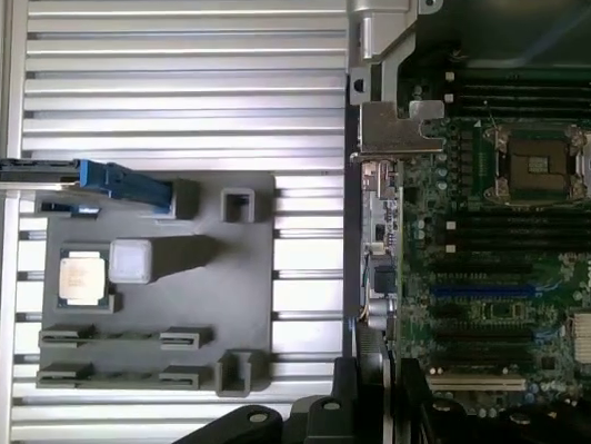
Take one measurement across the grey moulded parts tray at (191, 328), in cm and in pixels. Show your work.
True size ≈ 21.8 cm
Opposite edges: (45, 278), (271, 285)
Apparent size = √((271 - 45)² + (285 - 278)²) = 226 px
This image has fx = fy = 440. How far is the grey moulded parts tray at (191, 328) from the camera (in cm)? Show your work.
Distance from the camera = focal length × true size / apparent size = 440 × 21.8 / 226 = 42.4 cm
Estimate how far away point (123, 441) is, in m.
0.41
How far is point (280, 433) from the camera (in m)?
0.10
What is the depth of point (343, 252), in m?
0.41
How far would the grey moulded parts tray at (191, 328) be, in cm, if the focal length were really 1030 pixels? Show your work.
Distance from the camera = focal length × true size / apparent size = 1030 × 21.8 / 226 = 99.4 cm
